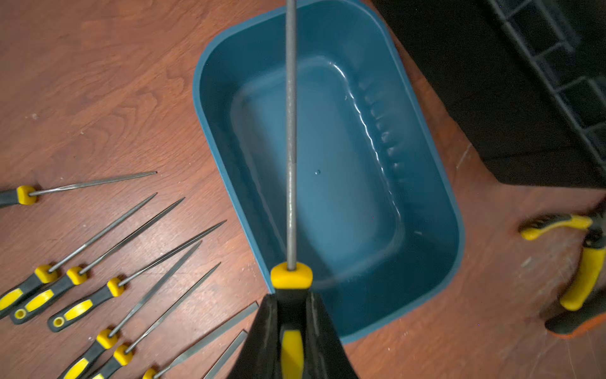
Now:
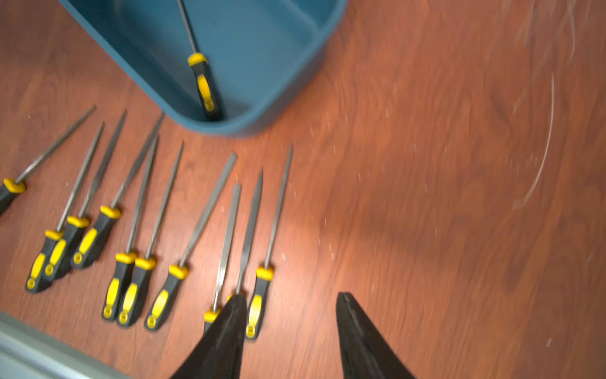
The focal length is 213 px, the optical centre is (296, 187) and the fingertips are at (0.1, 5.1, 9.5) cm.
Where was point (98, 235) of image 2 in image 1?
[91, 308]
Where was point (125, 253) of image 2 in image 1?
[109, 334]
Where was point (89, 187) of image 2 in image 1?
[108, 249]
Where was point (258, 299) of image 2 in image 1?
out of view
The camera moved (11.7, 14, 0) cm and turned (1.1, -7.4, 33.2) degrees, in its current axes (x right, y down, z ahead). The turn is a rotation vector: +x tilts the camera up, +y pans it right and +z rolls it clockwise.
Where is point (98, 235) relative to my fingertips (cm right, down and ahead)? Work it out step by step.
Same point in image 1: (91, 308)
Lens distortion: small
Without the rotation = (91, 308) rotated by (-1.1, 7.4, -33.2) degrees = (224, 382)
Shift in y = 382 - 235 = 147 px
Pixels from centre = 382 - 187 = 195 px
Depth = (focal length * move down - pixels from centre * move ahead) / shift = (213 * 14 - 195 * 0) / 147 = (2982 - 0) / 147 = 2982 / 147 = 20.3 cm
Right of the camera: about -18.9 cm
Down from the camera: about 4.3 cm
Offset = (right, down, depth) - fingertips = (-18.9, 4.3, 20.3) - (0.1, 5.1, 9.5) = (-19.0, -0.8, 10.8) cm
Between the fingers? no
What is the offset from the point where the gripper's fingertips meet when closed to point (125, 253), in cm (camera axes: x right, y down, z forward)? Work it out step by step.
Same point in image 1: (109, 334)
Lens distortion: small
Without the rotation = (109, 334) rotated by (-1.1, 7.4, -33.2) degrees = (251, 397)
Shift in y = 397 - 253 = 144 px
Pixels from centre = 397 - 187 = 210 px
Depth = (focal length * move down - pixels from centre * move ahead) / shift = (213 * 14 - 210 * 0) / 144 = (2982 - 0) / 144 = 2982 / 144 = 20.7 cm
Right of the camera: about -16.6 cm
Down from the camera: about 6.0 cm
Offset = (right, down, depth) - fingertips = (-16.6, 6.0, 20.7) - (0.1, 5.1, 9.5) = (-16.7, 0.9, 11.2) cm
Between the fingers? no
